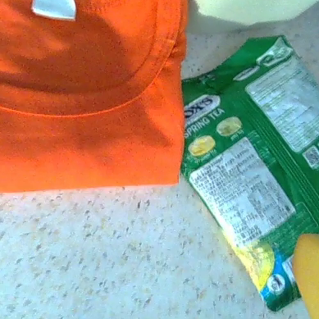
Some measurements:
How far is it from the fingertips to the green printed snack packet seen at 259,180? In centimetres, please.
That's about 14.8 centimetres.

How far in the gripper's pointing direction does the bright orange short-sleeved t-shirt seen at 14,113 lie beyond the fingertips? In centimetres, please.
Still 10.9 centimetres.

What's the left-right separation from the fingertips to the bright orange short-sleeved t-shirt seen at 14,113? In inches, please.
Estimate: 2.8 inches left.

